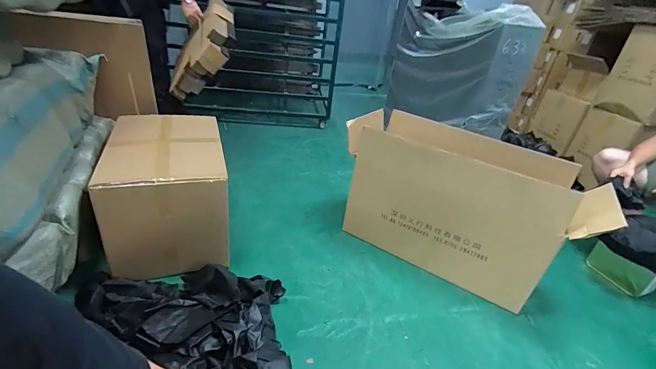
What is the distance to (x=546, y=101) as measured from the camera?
2.42 metres

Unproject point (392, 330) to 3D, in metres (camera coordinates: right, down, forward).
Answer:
(0.222, 0.506, 1.159)

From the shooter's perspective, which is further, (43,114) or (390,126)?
(390,126)

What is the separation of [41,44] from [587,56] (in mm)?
2919

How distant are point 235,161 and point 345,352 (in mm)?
1211

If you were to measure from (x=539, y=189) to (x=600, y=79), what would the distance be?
1.61 metres

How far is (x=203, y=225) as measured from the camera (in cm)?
116.7

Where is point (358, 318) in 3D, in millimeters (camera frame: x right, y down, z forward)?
(109, 471, 1175)

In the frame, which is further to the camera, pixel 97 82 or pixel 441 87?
pixel 441 87

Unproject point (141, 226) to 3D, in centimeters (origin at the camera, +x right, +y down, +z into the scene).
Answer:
(-61.7, 14.0, 111.0)

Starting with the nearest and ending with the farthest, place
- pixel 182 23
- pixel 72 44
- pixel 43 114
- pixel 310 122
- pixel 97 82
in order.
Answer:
pixel 43 114, pixel 72 44, pixel 97 82, pixel 182 23, pixel 310 122

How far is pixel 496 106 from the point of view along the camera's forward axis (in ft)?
5.86

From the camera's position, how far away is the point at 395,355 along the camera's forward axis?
107.6cm

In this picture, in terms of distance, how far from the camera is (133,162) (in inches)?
49.31

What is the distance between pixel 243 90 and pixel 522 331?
2.12 metres

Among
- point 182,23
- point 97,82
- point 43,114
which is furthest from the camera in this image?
point 182,23

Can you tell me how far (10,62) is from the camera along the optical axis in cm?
101.4

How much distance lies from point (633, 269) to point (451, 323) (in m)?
0.91

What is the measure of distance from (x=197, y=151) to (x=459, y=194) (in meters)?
1.01

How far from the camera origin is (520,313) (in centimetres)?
125.7

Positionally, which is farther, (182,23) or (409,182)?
(182,23)

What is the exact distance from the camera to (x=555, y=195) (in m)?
1.06

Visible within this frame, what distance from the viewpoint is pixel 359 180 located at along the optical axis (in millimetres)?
1435
